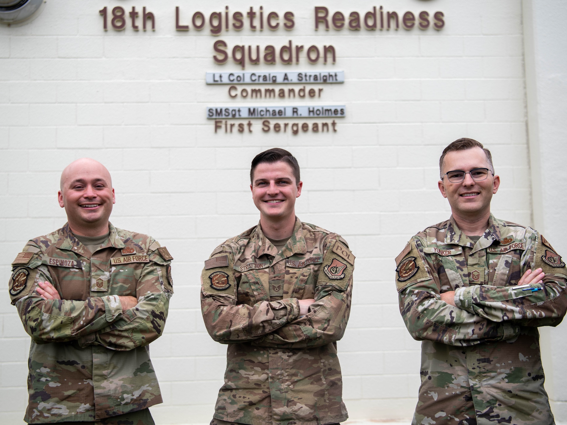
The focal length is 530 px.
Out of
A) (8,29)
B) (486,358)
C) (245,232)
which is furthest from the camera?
(8,29)

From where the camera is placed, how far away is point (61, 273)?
2.64 m

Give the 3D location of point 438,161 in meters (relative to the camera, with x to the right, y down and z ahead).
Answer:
(1.37, -0.45, 4.67)

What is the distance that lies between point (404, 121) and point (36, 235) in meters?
3.27

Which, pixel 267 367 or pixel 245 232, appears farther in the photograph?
pixel 245 232

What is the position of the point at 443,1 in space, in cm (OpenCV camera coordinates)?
(142, -187, 470)

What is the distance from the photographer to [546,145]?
4.46m

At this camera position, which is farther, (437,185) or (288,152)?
(437,185)

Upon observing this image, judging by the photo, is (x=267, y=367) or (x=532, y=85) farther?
(x=532, y=85)

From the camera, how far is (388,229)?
456 centimetres

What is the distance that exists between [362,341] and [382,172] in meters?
1.46

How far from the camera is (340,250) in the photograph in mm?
2706

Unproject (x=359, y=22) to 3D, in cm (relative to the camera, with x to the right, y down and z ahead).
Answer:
(67, -167, 464)

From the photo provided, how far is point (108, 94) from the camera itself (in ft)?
14.8

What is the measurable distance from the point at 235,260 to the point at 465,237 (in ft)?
3.75

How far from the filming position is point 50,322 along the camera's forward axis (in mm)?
2406

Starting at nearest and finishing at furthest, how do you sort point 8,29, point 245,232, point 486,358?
point 486,358 → point 245,232 → point 8,29

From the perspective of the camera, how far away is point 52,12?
4.51 meters

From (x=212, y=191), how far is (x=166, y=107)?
829 millimetres

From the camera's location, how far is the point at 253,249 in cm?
275

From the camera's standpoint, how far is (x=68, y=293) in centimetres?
262

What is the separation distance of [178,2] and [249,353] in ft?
10.9

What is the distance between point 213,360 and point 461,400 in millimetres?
2503
